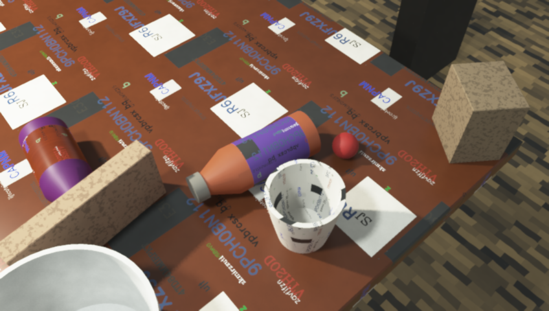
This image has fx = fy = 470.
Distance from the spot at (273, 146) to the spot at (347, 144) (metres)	0.09 m
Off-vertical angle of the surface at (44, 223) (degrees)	90 deg
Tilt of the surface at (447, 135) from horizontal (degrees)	90 deg
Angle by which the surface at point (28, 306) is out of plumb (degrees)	8 deg
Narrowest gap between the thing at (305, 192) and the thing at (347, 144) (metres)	0.07 m
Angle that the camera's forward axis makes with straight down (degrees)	38 deg
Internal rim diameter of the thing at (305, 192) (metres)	0.07 m
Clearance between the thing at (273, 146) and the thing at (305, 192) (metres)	0.03 m
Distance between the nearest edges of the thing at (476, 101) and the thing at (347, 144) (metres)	0.10 m
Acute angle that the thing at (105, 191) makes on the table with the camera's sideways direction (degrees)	49 deg
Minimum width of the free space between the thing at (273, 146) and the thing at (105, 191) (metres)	0.03 m
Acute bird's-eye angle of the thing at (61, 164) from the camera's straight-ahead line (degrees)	34 deg
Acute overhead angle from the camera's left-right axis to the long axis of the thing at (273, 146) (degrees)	33 deg
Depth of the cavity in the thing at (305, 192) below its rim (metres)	0.07 m
